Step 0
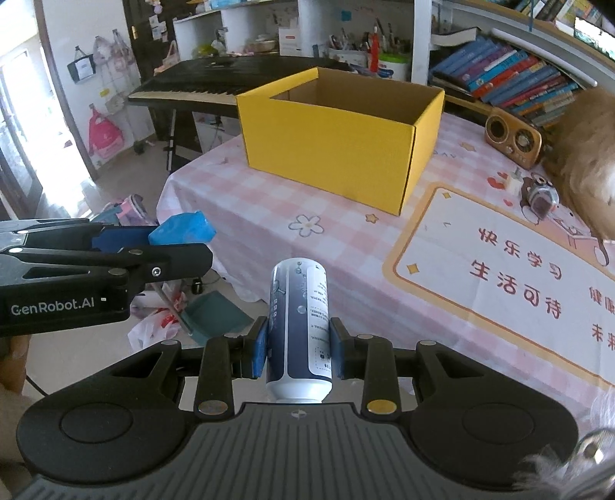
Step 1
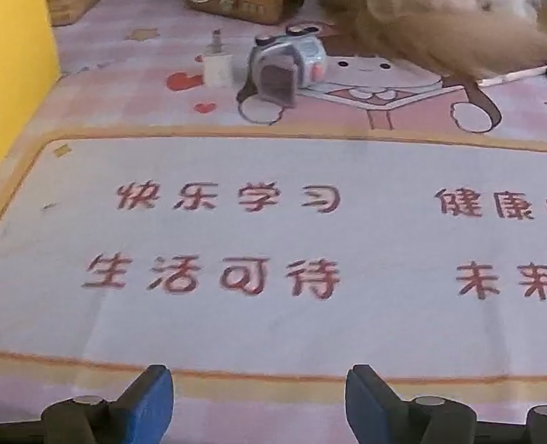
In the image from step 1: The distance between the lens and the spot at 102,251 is twenty-nine centimetres.
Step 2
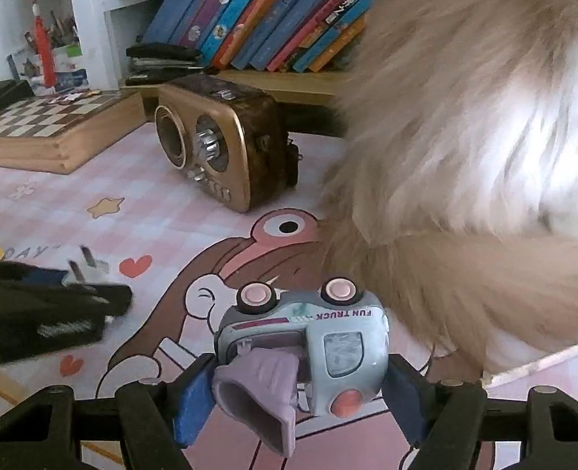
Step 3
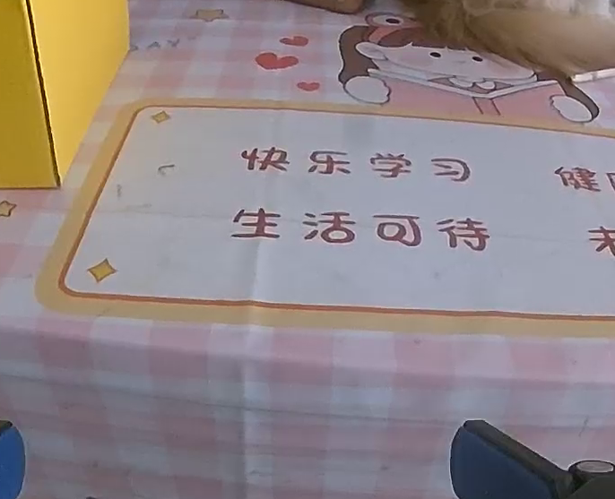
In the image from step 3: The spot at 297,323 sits twenty-nine centimetres from the camera.
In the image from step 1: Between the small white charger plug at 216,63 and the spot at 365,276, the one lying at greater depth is the small white charger plug at 216,63.
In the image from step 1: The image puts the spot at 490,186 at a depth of thirty-three centimetres.
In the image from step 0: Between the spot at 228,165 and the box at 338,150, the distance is twenty centimetres.
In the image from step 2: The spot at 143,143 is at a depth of forty-seven centimetres.
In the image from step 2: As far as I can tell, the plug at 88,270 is twenty-nine centimetres from the camera.
